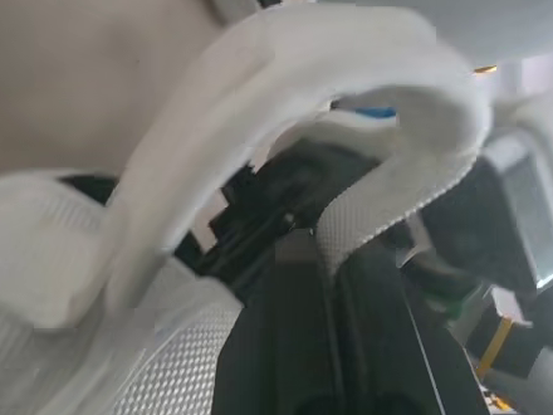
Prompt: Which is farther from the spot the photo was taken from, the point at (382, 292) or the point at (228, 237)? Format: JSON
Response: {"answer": "point at (228, 237)"}

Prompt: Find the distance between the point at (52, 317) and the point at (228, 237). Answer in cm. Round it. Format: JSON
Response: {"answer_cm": 7}

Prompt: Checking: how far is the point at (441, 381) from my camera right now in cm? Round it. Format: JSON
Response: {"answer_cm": 6}

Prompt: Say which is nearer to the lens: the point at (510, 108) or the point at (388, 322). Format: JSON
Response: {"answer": "point at (388, 322)"}

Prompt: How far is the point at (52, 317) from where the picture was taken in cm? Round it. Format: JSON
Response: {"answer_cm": 9}

